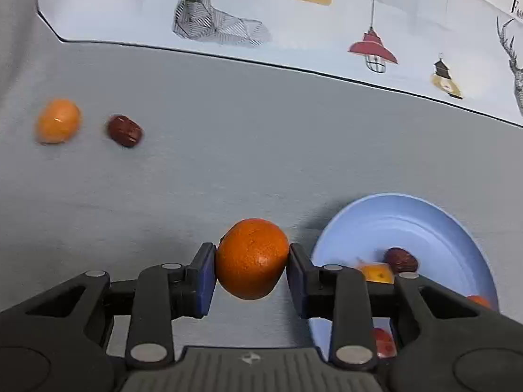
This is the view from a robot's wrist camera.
> Not the length, the width: how wide is the orange located at 252,254 in centimeters? Use a full sentence.
A gripper closing on the orange located at 252,254 needs an opening of about 2.8 cm.
> Which of the orange located at 252,254 and the light blue plate located at 377,222 is at the greater distance from the camera? Use a full sentence.
Ranking the orange located at 252,254 and the light blue plate located at 377,222 by depth, the farther comes out as the light blue plate.
